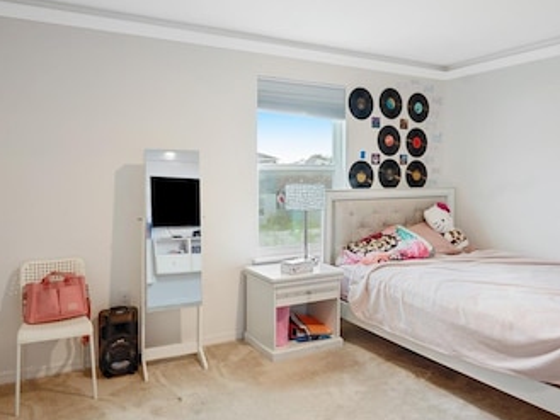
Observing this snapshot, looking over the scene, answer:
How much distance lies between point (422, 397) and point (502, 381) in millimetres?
537

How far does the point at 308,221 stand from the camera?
4395mm

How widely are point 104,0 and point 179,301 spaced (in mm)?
2075

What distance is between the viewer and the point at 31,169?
328 cm

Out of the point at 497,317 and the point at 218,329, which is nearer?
the point at 497,317

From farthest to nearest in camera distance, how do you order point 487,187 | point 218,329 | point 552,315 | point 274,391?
1. point 487,187
2. point 218,329
3. point 274,391
4. point 552,315

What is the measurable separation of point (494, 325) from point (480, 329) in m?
0.09

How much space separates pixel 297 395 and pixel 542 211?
107 inches

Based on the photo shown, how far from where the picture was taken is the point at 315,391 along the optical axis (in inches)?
124

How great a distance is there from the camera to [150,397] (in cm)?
308

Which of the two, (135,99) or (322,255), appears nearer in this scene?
(135,99)

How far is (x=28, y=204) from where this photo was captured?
10.8 ft

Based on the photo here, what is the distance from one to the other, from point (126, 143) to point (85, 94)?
43cm

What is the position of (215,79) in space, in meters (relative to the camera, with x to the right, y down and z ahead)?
(-0.51, -1.04, 3.84)

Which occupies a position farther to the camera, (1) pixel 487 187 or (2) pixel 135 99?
(1) pixel 487 187

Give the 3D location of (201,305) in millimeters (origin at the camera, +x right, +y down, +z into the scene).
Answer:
(-589, 712, 3766)

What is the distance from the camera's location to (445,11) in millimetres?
3334

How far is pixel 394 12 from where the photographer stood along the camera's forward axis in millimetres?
3377

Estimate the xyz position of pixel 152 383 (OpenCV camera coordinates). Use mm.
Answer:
(-827, 1120, 3275)

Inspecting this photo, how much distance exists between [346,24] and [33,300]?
2854 millimetres

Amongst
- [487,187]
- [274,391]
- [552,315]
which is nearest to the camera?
[552,315]

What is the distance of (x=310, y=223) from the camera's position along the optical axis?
443 centimetres

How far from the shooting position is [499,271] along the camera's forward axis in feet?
11.8
